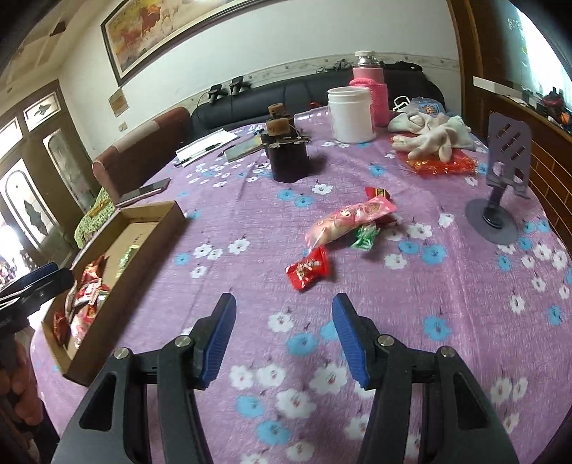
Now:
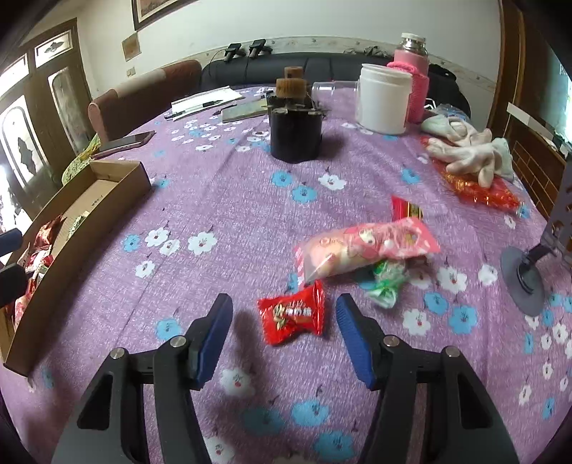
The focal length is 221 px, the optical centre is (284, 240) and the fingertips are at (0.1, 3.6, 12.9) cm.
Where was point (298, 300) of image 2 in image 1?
[310, 258]
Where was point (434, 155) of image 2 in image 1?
[398, 149]
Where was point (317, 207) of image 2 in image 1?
[314, 207]
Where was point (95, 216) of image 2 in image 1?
[148, 244]
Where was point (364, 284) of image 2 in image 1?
[352, 245]
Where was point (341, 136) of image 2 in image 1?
[323, 154]
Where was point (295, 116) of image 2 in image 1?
[285, 147]
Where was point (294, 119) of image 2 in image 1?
[285, 149]
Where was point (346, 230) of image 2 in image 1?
[332, 213]
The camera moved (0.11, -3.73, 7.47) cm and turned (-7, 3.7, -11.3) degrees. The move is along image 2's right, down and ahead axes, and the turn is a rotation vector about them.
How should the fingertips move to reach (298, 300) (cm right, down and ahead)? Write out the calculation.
Same point in image 1: (310, 258)
Lens distortion: small
Corrected for the turn = (310, 258) rotated by (7, -3.7, 11.3) degrees = (294, 234)
Shift in y = 234 − 300 = -66 px
Pixels from centre = 234 − 240 = -6 px
Depth = (focal length × move down − pixels from centre × move ahead) / shift = (221 × (-3.73) − (-6) × 7.47) / (-66) = (-824.33 − (-44.82)) / (-66) = -779.51 / (-66) = 11.8 cm
Right of the camera = (x − centre x) × depth / focal length = (298 − 284) × 11.8 / 221 = 0.7 cm
Down from the camera = (y − centre y) × depth / focal length = (300 − 240) × 11.8 / 221 = 3.2 cm
From the fingertips = (right, down, depth) − fingertips = (0.7, 3.2, 11.8) − (0.1, 3.6, 12.9) = (0.6, -0.4, -1.1) cm
Between the fingers? yes
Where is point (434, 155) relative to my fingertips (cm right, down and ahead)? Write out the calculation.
Same point in image 1: (398, 149)
Lens distortion: too large to triangulate
Estimated depth ≈ 22.4 cm
Right of the camera ≈ 19.7 cm
Down from the camera ≈ -11.1 cm
From the fingertips = (right, down, depth) − fingertips = (19.7, -11.1, 22.4) − (0.1, 3.6, 12.9) = (19.6, -14.7, 9.5) cm
Between the fingers? no
